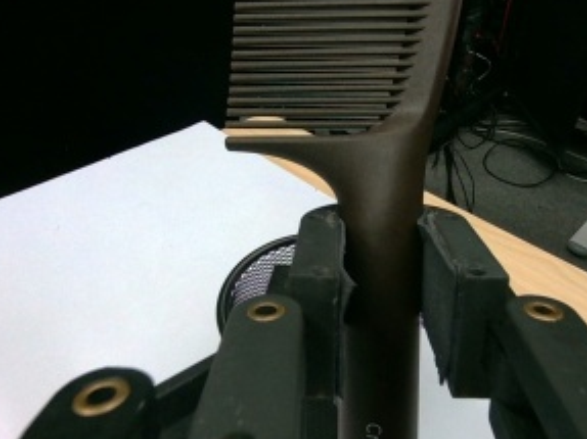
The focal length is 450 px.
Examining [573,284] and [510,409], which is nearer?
[510,409]

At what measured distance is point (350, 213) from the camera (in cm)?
9.5

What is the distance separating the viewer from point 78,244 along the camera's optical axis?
15.75 inches

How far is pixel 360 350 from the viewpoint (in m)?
0.096

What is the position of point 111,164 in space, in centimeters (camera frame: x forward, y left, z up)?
(49.2, 19.0, 5.9)

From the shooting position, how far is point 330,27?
0.092 meters

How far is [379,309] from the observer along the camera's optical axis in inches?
3.70

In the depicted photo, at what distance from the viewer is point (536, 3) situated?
1.518 metres

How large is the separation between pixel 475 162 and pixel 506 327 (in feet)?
5.551

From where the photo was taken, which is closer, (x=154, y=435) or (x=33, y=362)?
(x=154, y=435)

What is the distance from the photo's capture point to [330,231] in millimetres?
90

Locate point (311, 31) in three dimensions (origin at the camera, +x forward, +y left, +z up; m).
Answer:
(0.094, -0.004, 0.040)

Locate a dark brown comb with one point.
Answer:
(381,176)

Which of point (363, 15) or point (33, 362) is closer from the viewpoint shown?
point (363, 15)

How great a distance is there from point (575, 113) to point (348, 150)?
1.599m

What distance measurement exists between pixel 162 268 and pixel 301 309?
12.59 inches

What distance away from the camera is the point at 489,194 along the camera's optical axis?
1458 mm

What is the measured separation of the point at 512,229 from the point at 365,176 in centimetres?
140.3
